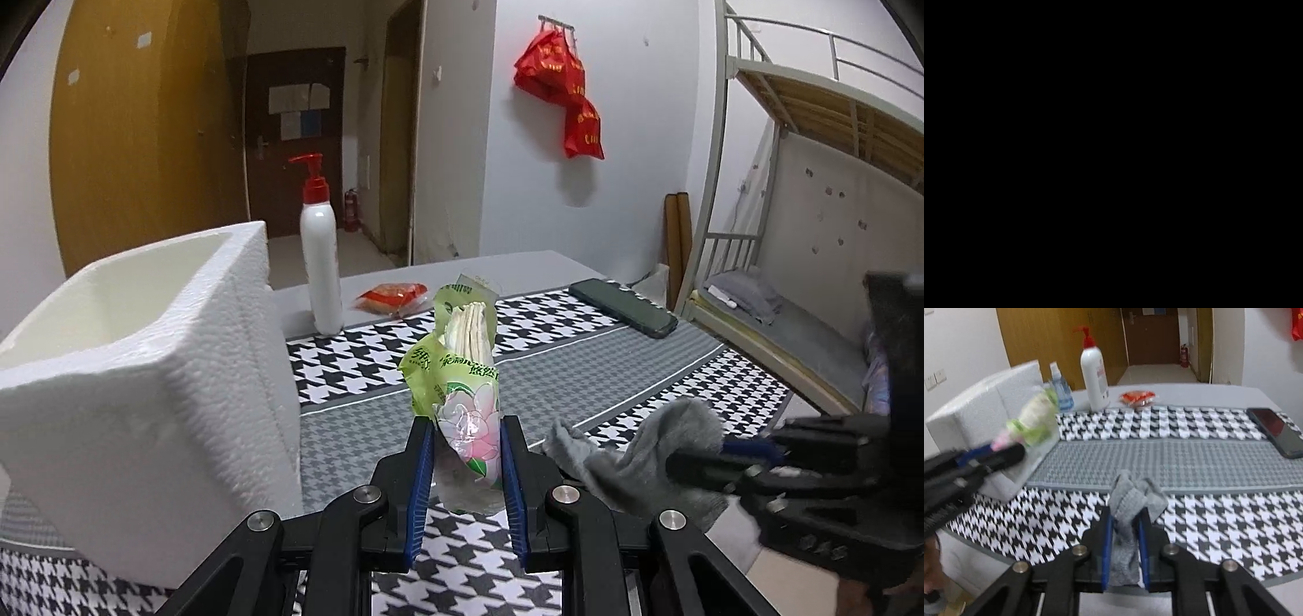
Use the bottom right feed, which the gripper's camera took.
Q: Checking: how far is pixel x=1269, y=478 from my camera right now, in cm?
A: approx. 21.6 cm
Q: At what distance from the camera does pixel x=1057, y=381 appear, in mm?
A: approx. 448 mm
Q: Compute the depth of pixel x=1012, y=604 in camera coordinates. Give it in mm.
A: approx. 45 mm
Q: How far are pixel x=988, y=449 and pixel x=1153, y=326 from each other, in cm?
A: approx. 390.6 cm
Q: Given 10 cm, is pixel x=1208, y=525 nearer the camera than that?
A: no
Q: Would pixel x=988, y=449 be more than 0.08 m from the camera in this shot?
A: yes
